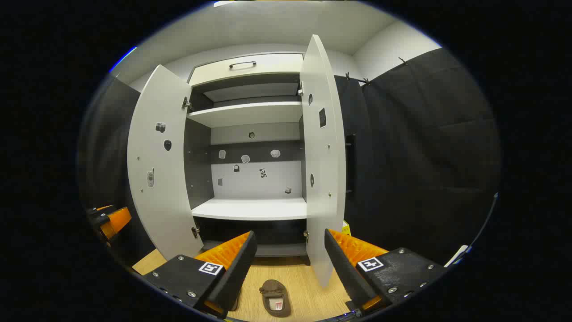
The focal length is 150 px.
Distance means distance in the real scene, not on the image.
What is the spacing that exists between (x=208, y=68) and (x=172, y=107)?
30.7 centimetres

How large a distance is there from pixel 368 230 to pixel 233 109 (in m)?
1.45

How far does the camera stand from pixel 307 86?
1.325ft

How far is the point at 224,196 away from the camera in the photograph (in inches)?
30.90

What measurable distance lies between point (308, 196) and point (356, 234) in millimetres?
979

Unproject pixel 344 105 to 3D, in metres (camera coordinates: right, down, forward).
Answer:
(0.489, -0.558, 1.042)

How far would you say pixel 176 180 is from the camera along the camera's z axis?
42.8cm

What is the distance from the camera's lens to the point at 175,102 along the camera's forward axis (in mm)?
386

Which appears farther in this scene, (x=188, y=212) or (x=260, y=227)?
(x=260, y=227)

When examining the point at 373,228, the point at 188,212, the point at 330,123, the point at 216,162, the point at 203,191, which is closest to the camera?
the point at 330,123

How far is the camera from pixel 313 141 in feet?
1.31

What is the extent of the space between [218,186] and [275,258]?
561 mm

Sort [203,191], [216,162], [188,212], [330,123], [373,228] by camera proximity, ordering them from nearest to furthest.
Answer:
1. [330,123]
2. [188,212]
3. [203,191]
4. [216,162]
5. [373,228]

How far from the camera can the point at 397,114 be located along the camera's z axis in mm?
788

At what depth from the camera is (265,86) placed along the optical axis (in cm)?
63.7

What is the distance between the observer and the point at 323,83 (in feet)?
0.87

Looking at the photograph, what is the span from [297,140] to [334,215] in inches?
24.41

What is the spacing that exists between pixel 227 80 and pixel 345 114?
0.93 m

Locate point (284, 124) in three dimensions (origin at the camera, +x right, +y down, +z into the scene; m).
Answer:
(-0.007, -0.266, 0.806)

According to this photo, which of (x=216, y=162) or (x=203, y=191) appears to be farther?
(x=216, y=162)

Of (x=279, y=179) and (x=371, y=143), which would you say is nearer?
(x=279, y=179)

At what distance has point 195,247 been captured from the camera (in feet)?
1.45

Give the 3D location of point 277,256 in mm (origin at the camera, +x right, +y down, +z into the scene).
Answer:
(-36, 420, 468)
